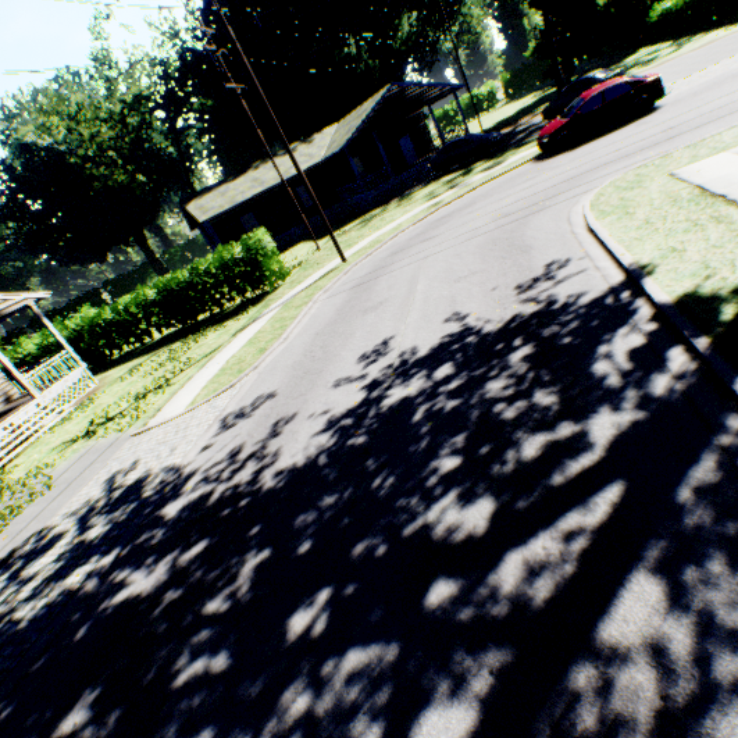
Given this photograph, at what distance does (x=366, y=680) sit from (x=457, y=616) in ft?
3.07

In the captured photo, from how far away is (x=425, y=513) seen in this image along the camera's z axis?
5.14 meters

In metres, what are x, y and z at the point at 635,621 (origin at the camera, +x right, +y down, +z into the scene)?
(1.97, 1.86, 3.33)

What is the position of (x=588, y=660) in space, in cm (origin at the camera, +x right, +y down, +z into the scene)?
(158, 209, 327)

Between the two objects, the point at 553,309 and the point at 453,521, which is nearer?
the point at 453,521

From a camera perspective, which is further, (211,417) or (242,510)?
(211,417)

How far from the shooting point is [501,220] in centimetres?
1386

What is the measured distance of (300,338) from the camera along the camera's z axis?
13.0 metres

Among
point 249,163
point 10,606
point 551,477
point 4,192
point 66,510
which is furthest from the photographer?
point 249,163

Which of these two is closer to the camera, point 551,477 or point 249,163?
point 551,477

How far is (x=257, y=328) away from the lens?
16.0m

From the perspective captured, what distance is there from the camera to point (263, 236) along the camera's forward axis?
67.7 feet

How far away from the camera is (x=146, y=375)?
18144 mm

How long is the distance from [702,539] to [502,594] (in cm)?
166

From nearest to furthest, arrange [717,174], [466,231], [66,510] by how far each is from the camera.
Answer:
[717,174], [66,510], [466,231]

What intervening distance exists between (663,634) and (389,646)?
7.08ft

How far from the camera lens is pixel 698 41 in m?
29.5

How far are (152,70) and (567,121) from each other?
123 feet

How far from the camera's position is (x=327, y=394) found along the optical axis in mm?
8960

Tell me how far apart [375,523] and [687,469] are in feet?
10.7

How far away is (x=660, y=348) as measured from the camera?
5.65 meters

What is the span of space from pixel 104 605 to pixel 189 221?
39.4 metres

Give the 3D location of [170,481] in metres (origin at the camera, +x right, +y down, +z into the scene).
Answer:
(-3.86, 2.17, 8.83)
